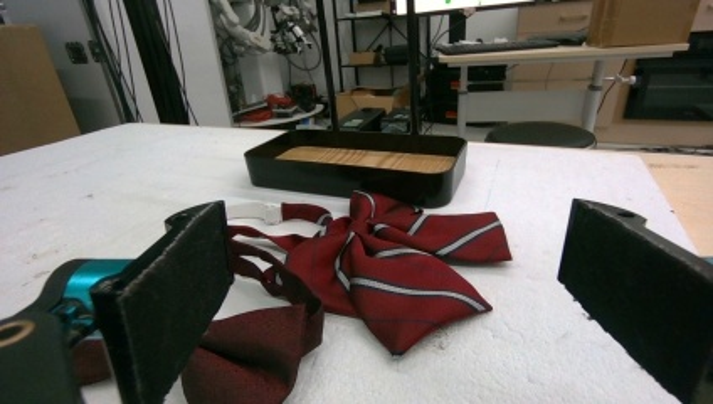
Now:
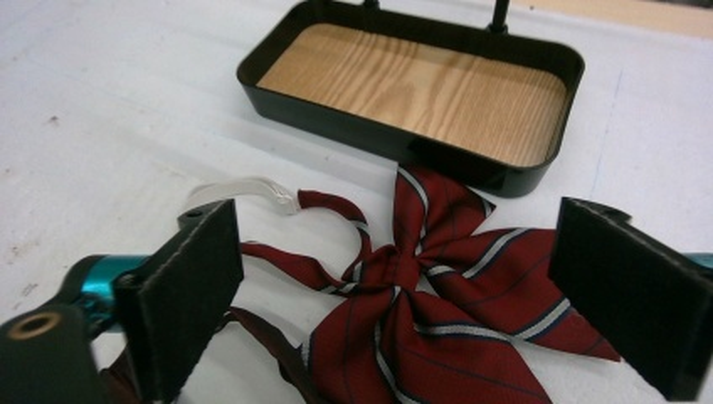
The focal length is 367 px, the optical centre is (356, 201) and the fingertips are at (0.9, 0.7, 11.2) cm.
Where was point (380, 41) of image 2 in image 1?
[342, 150]
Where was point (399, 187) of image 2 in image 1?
[354, 196]
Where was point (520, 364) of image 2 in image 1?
[441, 263]
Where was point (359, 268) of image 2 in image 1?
[325, 229]
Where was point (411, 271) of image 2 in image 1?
[363, 229]
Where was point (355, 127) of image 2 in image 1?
[327, 175]
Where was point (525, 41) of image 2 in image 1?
[432, 137]
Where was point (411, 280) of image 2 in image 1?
[363, 231]
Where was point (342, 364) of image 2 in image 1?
[311, 269]
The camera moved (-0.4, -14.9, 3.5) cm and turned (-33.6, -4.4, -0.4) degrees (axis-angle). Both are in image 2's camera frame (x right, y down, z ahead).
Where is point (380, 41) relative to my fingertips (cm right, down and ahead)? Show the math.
Same point in image 1: (342, 150)
Lens distortion: small
Without the rotation = (342, 150) rotated by (33.6, 4.4, 0.4) degrees = (373, -124)
Disparity in y = -124 - 41 = -165 px
Pixels from centre = -124 - 201 = -325 px
Depth = (focal length * move down - pixels from centre * move ahead) / disparity = (367 * (-14.9) - (-325) * 3.5) / (-165) = (-5468.3 - (-1137.5)) / (-165) = -4330.8 / (-165) = 26.2 cm
Right of the camera = (x - centre x) * depth / focal length = (380 - 356) * 26.2 / 367 = 1.7 cm
Down from the camera = (y - centre y) * depth / focal length = (41 - 201) * 26.2 / 367 = -11.4 cm
From the fingertips = (right, down, depth) - fingertips = (1.7, -11.4, 26.2) - (0.9, 0.7, 11.2) = (0.8, -12.1, 15.0) cm
Between the fingers? no
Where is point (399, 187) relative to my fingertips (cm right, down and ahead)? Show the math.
Same point in image 1: (354, 196)
Lens distortion: small
Without the rotation = (354, 196) rotated by (33.6, 4.4, 0.4) degrees = (387, -51)
Disparity in y = -51 - 187 = -238 px
Pixels from centre = -51 - 201 = -252 px
Depth = (focal length * move down - pixels from centre * move ahead) / disparity = (367 * (-14.9) - (-252) * 3.5) / (-238) = (-5468.3 - (-882)) / (-238) = -4586.3 / (-238) = 19.3 cm
Right of the camera = (x - centre x) * depth / focal length = (399 - 356) * 19.3 / 367 = 2.3 cm
Down from the camera = (y - centre y) * depth / focal length = (187 - 201) * 19.3 / 367 = -0.7 cm
From the fingertips = (right, down, depth) - fingertips = (2.3, -0.7, 19.3) - (0.9, 0.7, 11.2) = (1.4, -1.4, 8.1) cm
Between the fingers? no
